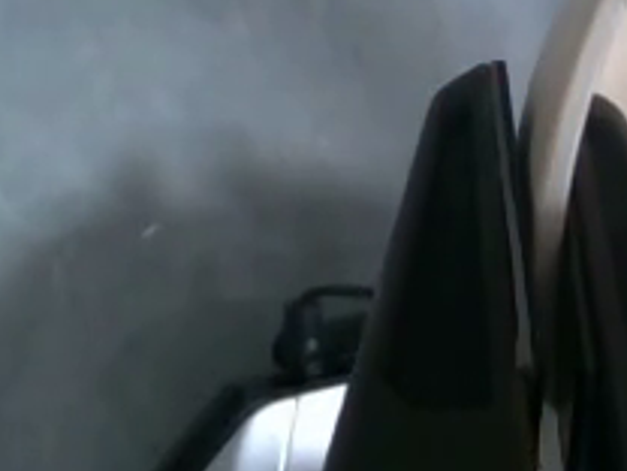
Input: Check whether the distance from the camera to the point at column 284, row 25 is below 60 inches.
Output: yes
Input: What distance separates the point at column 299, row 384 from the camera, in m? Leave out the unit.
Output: 0.631
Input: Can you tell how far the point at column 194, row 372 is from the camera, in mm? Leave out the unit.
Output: 844
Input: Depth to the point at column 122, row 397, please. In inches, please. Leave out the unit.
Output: 32.7
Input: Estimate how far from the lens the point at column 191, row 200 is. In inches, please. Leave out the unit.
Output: 32.6
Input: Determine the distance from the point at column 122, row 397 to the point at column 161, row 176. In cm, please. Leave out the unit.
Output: 17.9
